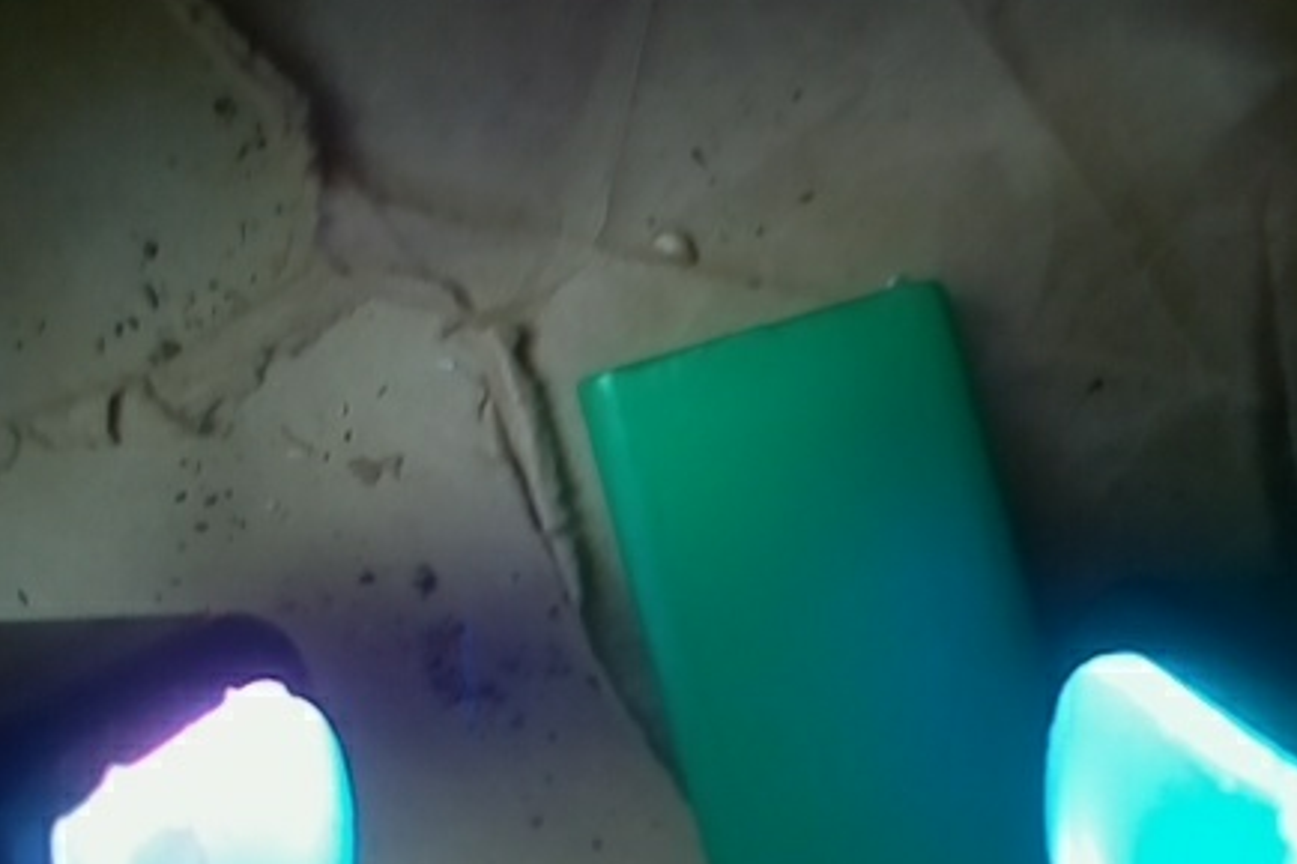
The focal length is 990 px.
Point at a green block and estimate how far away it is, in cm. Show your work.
Position in the image: (802, 491)
Opposite edges: (673, 741), (1036, 642)
Apparent size = √((1036 − 673)² + (741 − 642)²) = 376 px
Real size ≈ 3.2 cm
Depth = focal length × real size / apparent size = 990 × 3.2 / 376 = 8.4 cm
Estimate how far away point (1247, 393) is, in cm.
9.4
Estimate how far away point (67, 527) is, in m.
0.09
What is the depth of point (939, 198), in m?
0.09
